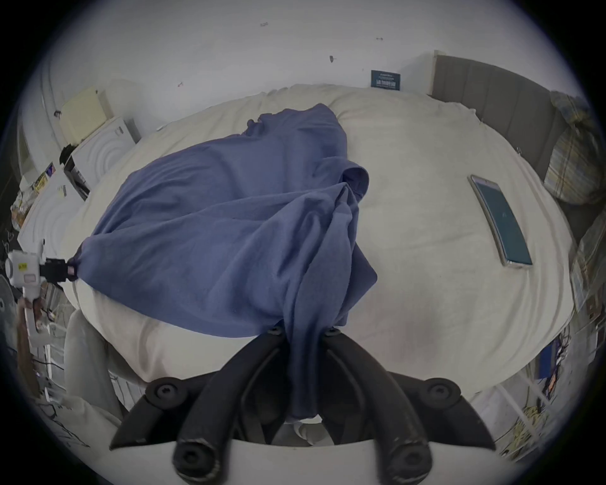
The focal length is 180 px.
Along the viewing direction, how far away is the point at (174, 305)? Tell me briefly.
From where the picture was taken, the point at (174, 305) is about 14.1 cm away.
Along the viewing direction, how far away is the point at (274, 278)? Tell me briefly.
From where the picture was taken, the point at (274, 278) is about 12.3 cm away.
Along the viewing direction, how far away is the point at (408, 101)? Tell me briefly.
From where the picture was taken, the point at (408, 101) is about 45.1 cm away.
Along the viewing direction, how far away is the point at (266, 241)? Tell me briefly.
From where the picture was taken, the point at (266, 241) is about 14.0 cm away.
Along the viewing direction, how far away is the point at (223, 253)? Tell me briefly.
From where the picture was taken, the point at (223, 253) is about 16.1 cm away.
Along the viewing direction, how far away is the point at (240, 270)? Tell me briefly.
From where the picture was taken, the point at (240, 270) is about 14.0 cm away.
